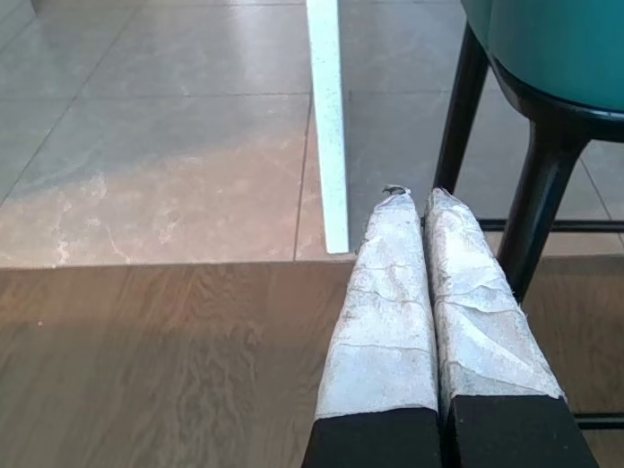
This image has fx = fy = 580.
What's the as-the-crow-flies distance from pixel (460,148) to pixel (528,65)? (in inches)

16.5

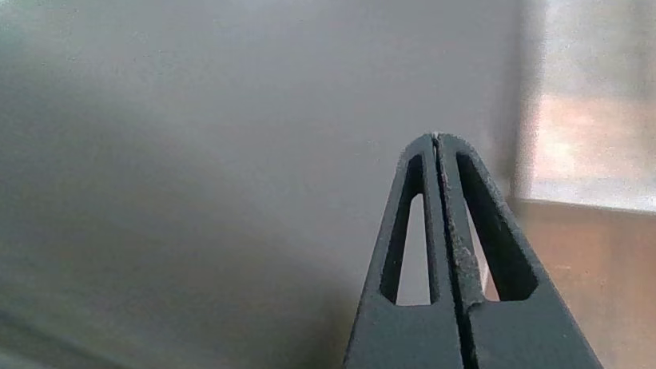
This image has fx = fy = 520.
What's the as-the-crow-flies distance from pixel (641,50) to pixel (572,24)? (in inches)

5.9

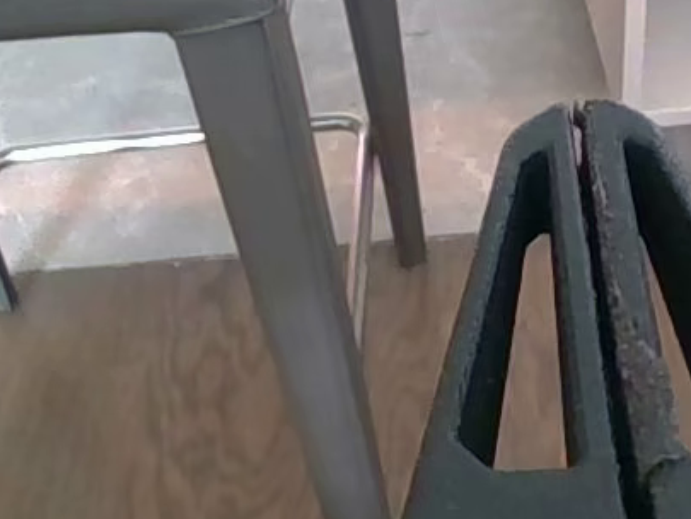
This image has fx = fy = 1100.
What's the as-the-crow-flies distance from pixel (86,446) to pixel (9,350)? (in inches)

5.8

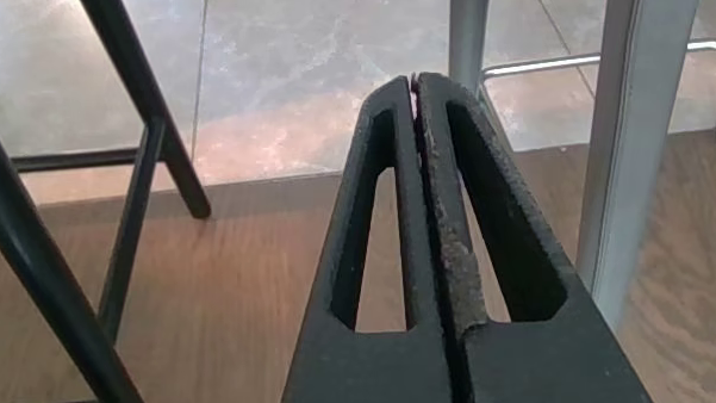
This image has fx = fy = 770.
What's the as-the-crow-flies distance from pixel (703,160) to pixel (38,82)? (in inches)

41.8

